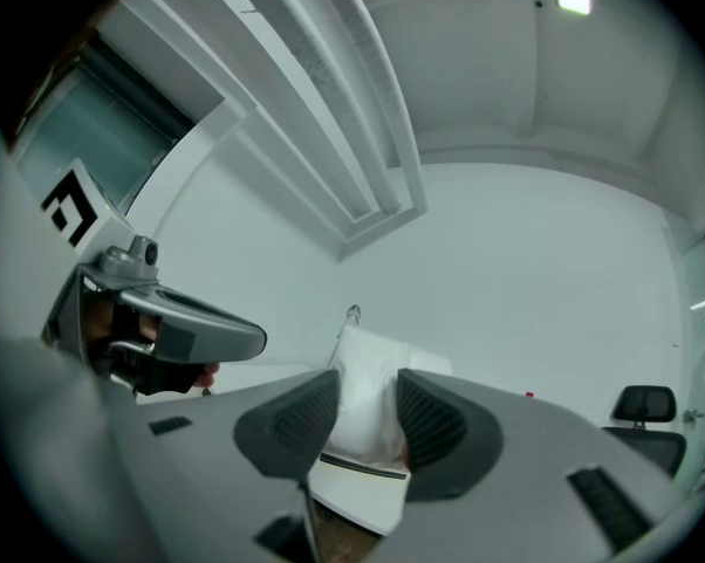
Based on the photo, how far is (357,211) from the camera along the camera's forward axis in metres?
1.26

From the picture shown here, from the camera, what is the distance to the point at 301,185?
0.89 m

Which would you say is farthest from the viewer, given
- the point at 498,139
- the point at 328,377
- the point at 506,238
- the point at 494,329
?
the point at 498,139

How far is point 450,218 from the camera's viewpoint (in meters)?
0.91

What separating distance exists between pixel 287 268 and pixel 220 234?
0.36 m

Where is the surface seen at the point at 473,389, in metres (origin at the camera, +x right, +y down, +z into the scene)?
(0.058, 0.053, 0.067)

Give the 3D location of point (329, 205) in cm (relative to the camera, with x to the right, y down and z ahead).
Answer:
(-14.8, -48.4, 107.3)

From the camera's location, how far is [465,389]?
0.07 m

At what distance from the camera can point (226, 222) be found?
622 millimetres

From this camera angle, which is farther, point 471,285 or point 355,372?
point 471,285

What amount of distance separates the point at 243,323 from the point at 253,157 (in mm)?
877

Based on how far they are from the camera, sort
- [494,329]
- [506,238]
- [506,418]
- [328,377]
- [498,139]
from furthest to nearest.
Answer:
[498,139]
[506,238]
[494,329]
[328,377]
[506,418]

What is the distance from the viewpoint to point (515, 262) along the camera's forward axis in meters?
0.66

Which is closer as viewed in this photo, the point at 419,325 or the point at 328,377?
the point at 328,377

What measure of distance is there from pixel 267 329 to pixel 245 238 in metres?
0.44

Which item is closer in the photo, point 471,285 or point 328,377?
point 328,377

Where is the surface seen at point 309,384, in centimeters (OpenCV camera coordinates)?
(-2.4, 5.7, 8.8)

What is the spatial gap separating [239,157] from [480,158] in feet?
5.46

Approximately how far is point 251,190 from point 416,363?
880mm

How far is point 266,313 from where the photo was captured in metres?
0.81

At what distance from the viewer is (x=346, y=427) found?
0.10 m

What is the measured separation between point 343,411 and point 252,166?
0.93 metres

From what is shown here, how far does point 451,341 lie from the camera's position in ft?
2.31
